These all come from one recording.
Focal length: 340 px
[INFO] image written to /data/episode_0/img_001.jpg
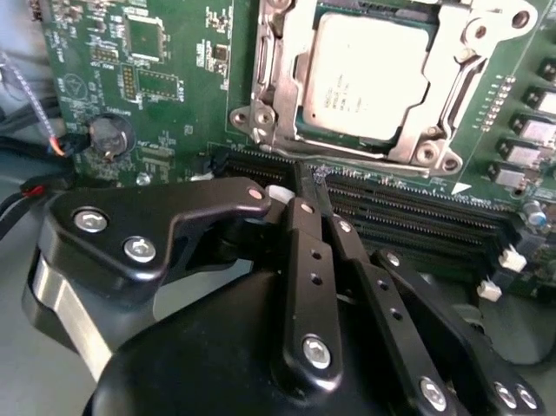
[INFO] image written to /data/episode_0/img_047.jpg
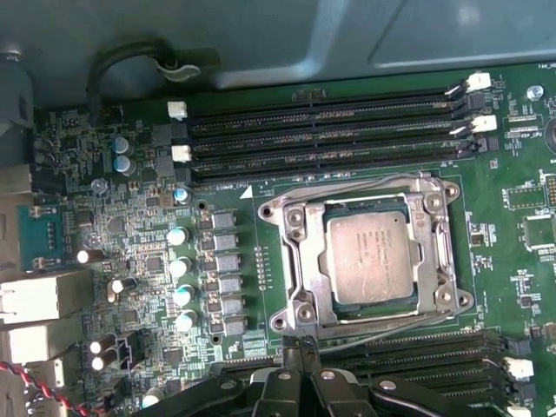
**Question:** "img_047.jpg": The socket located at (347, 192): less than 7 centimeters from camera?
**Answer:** No.

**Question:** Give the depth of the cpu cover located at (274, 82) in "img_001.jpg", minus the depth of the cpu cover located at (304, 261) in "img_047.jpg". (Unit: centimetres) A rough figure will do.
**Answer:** -3 centimeters.

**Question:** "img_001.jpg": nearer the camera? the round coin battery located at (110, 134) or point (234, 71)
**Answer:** Point (234, 71).

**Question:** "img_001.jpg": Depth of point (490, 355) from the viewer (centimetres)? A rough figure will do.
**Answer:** Approximately 9 centimeters.

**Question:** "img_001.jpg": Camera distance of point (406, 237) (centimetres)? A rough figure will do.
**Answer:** Approximately 17 centimeters.

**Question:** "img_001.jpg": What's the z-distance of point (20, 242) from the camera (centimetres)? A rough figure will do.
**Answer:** Approximately 16 centimeters.

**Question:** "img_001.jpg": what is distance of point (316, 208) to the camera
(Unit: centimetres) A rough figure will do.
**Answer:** Approximately 12 centimeters.

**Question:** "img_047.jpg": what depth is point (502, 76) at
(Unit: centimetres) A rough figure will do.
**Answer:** Approximately 18 centimeters.

